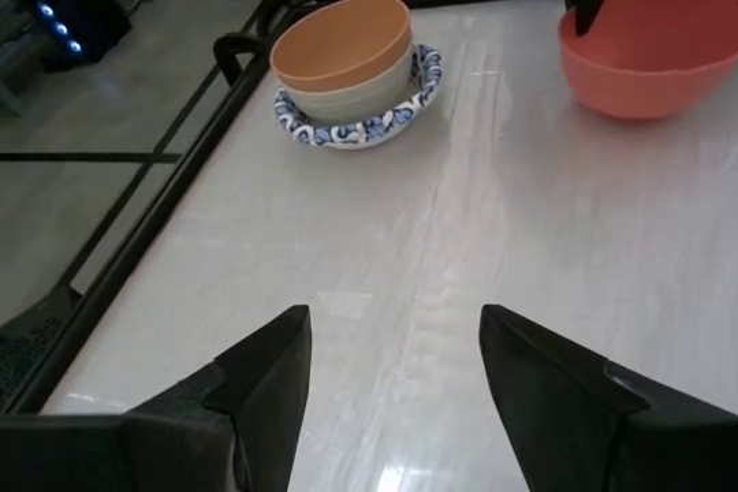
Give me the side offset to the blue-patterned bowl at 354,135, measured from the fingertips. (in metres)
Left 0.011 m.
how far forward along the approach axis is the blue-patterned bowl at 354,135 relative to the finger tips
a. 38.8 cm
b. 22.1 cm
a. 38.8 cm
